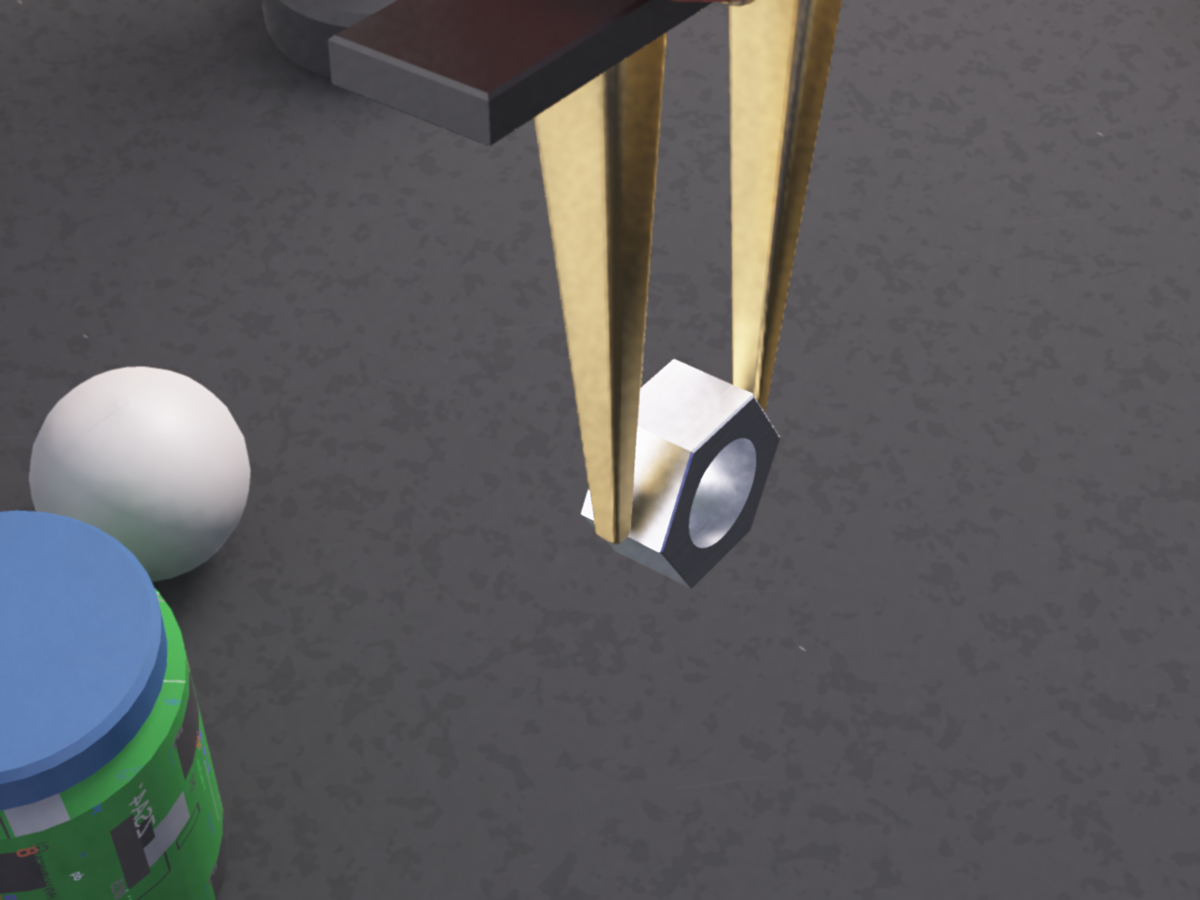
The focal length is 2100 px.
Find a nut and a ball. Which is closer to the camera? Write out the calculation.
Nut: at (677, 465), depth ≈ 28.2 cm
Ball: at (144, 466), depth ≈ 61.9 cm
Depths: 28.2 < 61.9
Closer to the camera: nut
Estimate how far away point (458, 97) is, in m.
0.208
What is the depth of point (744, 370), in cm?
30.0
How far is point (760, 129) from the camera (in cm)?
27.5
